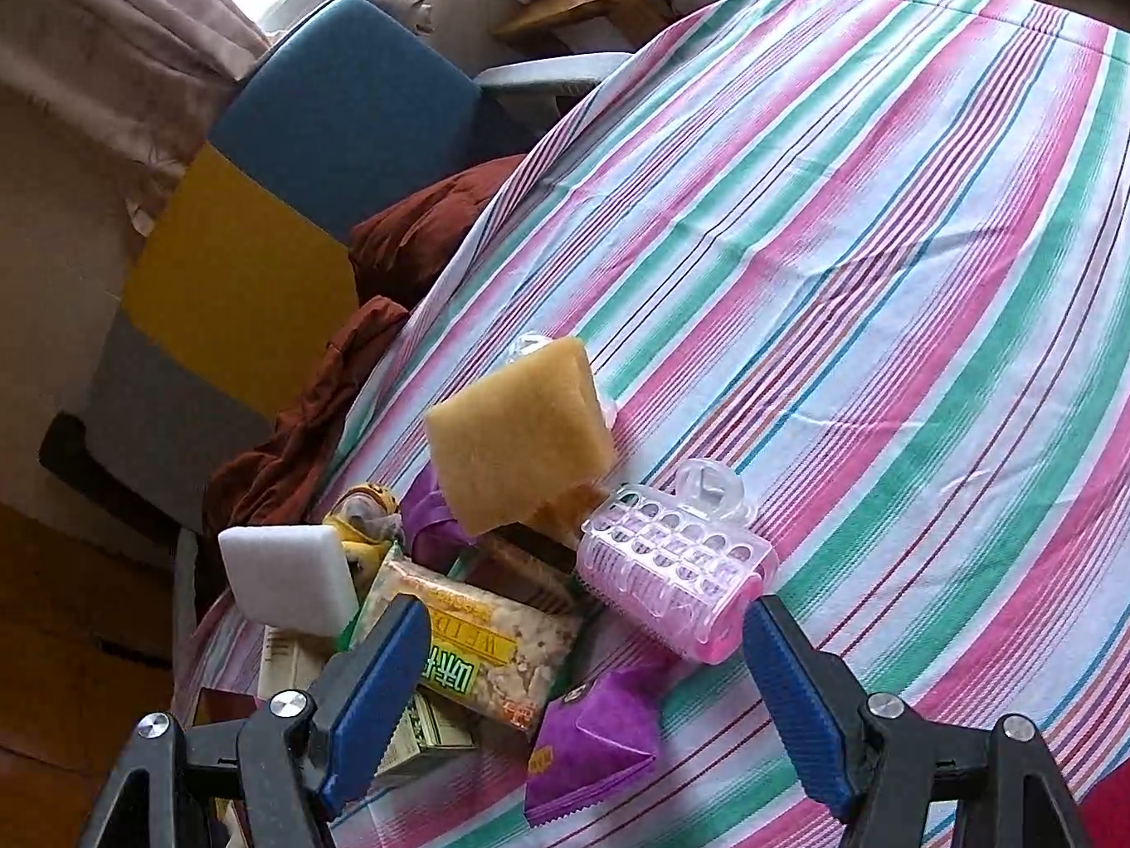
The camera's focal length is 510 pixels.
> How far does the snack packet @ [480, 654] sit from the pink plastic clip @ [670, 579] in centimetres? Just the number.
8.9
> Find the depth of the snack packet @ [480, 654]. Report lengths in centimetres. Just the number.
19.3
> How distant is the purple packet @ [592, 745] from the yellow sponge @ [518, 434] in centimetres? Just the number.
11.2
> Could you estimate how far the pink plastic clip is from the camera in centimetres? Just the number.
15.6
